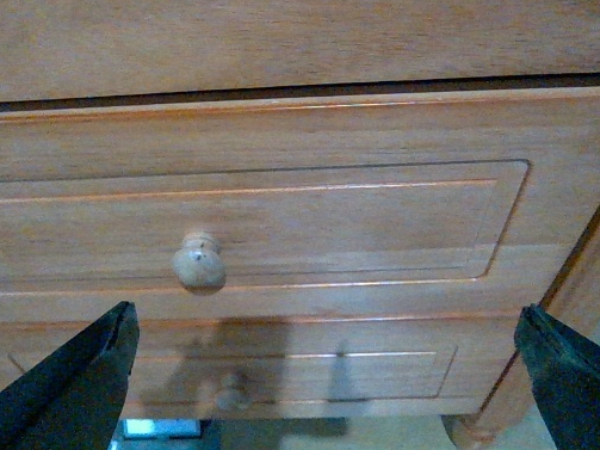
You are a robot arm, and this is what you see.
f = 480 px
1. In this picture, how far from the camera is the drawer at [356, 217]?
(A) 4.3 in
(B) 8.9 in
(B) 8.9 in
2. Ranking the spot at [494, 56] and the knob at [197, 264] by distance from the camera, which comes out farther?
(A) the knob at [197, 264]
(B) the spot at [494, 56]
(A) the knob at [197, 264]
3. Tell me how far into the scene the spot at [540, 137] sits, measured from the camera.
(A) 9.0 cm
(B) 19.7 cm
(B) 19.7 cm
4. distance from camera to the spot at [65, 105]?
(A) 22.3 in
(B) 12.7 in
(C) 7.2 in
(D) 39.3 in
(C) 7.2 in
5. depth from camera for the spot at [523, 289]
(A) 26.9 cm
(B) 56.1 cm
(A) 26.9 cm
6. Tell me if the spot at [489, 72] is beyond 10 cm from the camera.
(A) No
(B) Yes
(B) Yes
